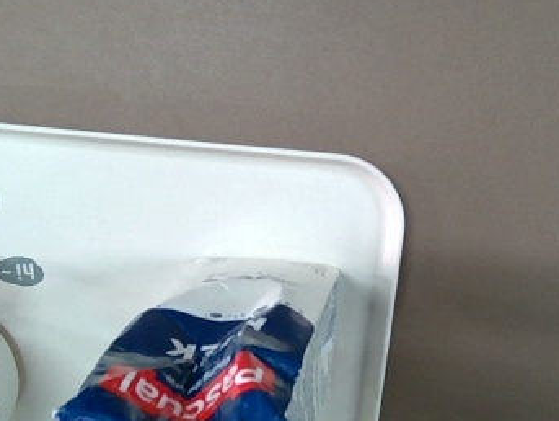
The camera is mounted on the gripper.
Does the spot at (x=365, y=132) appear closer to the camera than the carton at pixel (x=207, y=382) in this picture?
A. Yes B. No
B
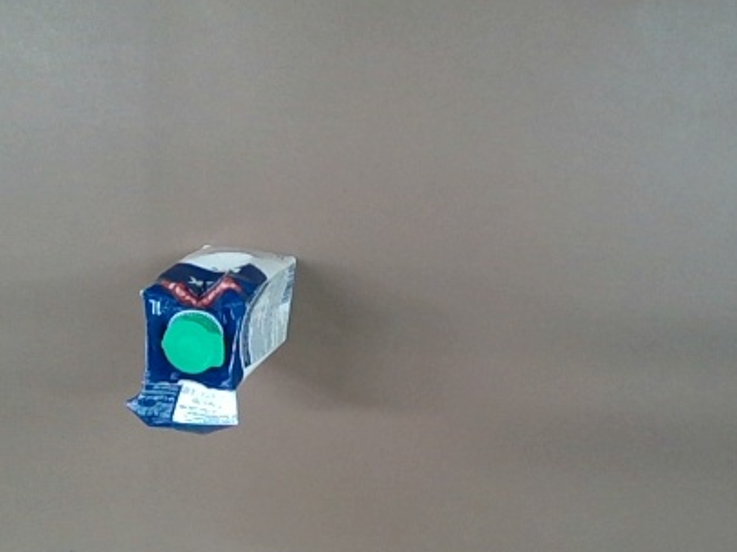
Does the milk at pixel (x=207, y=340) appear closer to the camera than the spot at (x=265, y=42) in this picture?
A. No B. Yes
B
